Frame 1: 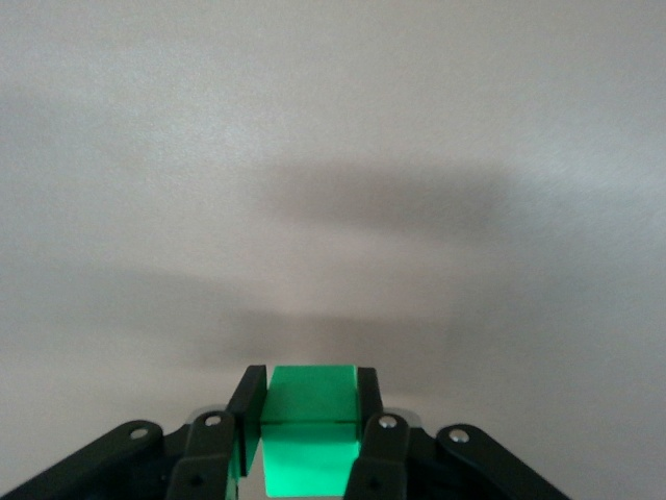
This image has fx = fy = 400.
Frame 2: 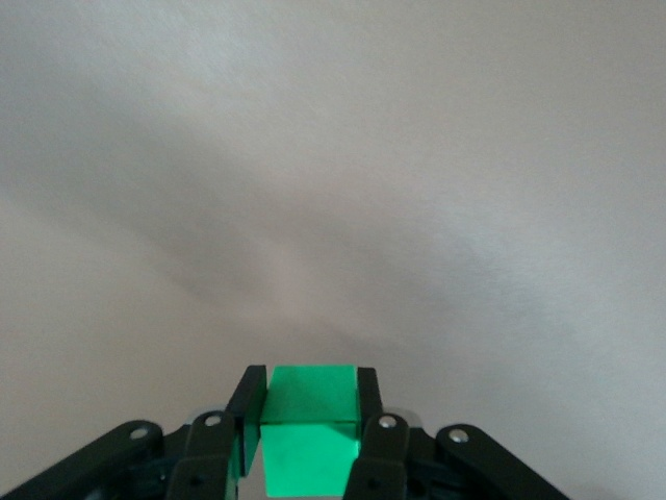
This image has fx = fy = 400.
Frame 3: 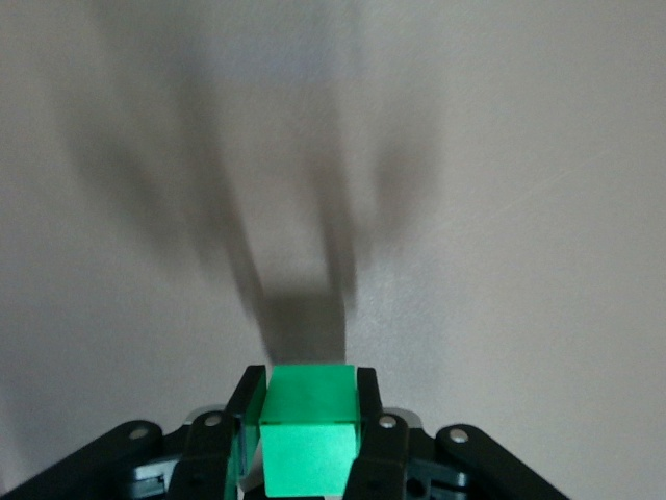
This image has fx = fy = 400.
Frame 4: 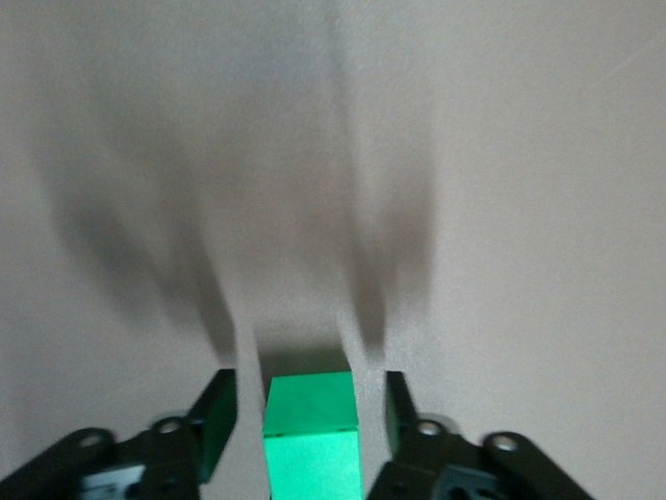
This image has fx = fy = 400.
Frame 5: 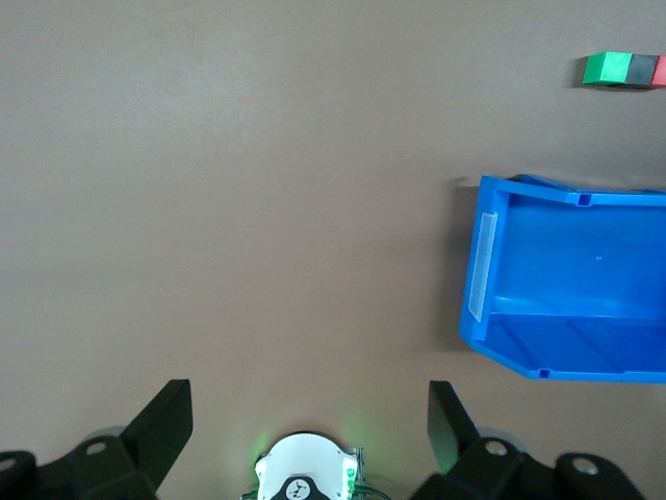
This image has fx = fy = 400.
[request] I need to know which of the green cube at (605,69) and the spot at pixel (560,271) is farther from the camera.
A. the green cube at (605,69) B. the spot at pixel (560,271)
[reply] B
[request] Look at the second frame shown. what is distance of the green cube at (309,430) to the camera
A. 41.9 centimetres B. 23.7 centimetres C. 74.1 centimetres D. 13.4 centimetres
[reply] D
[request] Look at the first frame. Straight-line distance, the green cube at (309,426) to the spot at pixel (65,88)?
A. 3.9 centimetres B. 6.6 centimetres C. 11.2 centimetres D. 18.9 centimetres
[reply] D
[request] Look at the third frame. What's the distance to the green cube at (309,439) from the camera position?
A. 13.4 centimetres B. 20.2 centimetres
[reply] A
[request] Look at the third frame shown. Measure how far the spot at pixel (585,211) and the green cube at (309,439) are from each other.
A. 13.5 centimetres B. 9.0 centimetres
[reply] A
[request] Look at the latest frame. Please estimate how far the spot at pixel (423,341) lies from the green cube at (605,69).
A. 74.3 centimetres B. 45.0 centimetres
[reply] B
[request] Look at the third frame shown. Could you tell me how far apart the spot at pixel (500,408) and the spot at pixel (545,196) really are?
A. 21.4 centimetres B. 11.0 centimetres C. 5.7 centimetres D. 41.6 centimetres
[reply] B
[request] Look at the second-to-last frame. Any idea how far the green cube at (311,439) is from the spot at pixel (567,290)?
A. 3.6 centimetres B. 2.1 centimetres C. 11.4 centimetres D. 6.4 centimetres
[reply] C
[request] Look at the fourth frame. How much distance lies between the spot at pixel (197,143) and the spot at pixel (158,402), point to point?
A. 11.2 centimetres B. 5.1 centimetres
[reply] A
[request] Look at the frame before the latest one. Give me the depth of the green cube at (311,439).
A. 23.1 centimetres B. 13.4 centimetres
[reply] B
